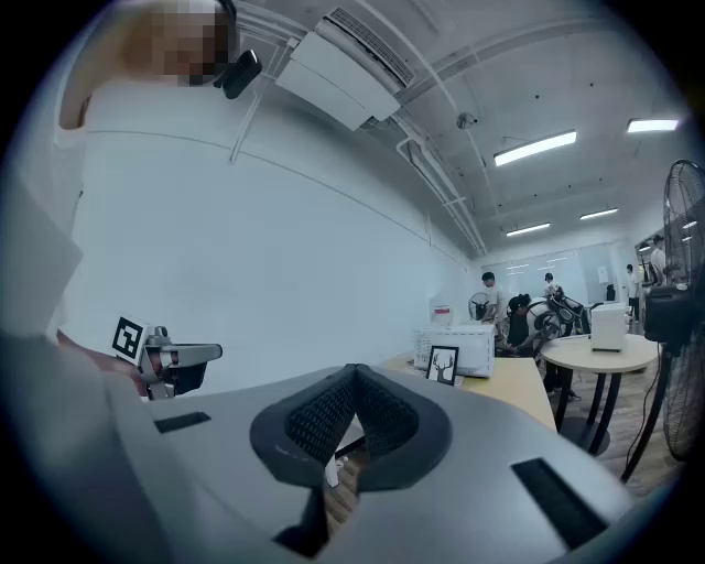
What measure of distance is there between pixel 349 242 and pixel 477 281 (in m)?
5.46

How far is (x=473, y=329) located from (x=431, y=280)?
64.16 inches

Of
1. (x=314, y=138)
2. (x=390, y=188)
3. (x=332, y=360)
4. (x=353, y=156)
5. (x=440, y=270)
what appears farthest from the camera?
(x=440, y=270)

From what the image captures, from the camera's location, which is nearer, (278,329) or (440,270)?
(278,329)

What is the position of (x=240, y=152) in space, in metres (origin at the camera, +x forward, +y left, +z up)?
(0.784, 0.738, 0.837)

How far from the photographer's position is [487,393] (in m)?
0.55

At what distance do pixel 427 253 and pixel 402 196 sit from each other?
928 mm

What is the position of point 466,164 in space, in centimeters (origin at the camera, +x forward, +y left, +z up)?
(247.0, -214.7, 227.9)

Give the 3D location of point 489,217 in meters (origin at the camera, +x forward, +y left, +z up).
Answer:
(4.060, -4.064, 1.967)

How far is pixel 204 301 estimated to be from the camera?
0.62 metres

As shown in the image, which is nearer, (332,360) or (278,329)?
(278,329)

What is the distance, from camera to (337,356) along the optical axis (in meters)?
1.09

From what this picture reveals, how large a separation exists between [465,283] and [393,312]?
3.52 metres

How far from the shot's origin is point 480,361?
2.278 feet

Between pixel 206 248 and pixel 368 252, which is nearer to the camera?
pixel 206 248

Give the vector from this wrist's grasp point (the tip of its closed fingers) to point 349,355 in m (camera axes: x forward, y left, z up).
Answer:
(1.055, 0.034, -0.481)

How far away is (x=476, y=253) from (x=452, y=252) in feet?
8.23

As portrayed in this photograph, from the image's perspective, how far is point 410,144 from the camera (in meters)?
1.58

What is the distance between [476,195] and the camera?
10.867 ft

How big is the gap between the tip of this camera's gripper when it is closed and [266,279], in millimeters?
885

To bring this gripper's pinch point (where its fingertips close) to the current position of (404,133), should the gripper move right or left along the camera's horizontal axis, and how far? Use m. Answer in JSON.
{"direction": "right", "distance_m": 0.532}

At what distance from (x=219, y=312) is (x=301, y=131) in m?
1.54

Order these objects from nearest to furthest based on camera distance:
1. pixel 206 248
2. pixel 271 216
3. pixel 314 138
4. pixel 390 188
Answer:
pixel 206 248
pixel 271 216
pixel 314 138
pixel 390 188

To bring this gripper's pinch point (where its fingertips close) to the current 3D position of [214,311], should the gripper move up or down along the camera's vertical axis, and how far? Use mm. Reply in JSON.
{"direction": "down", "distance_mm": 84}

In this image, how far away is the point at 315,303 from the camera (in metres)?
1.04

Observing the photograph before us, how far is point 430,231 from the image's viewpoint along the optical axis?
8.569 ft

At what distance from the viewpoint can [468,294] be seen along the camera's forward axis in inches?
162.86
